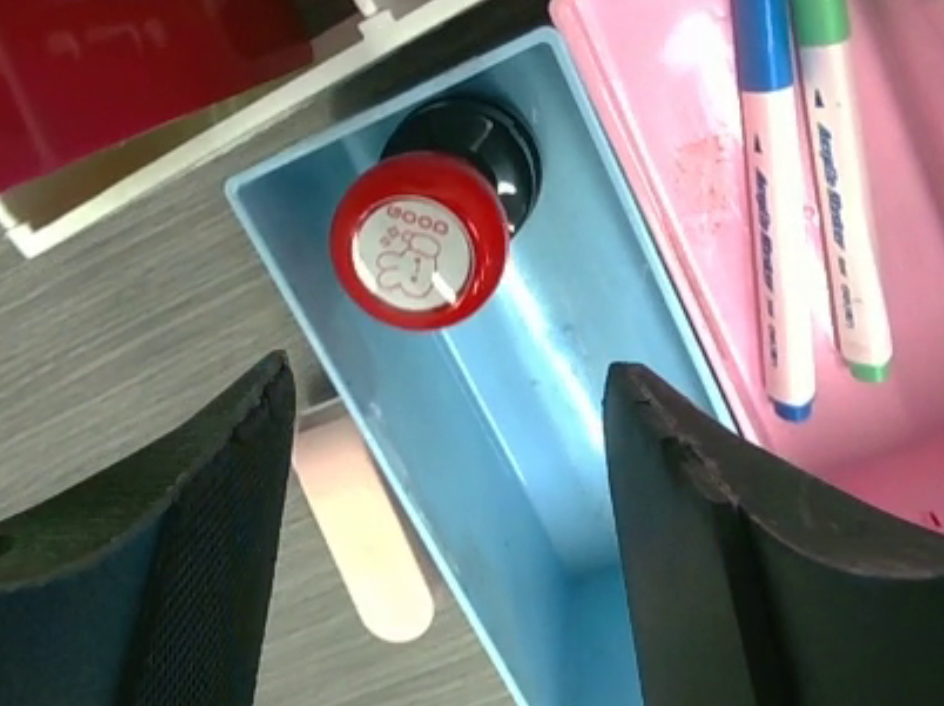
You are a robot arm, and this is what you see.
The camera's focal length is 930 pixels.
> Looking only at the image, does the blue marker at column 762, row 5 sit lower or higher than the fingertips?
Higher.
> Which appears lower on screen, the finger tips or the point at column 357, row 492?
The point at column 357, row 492.
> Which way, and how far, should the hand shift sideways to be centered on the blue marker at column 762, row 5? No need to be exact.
Right: 7 centimetres.
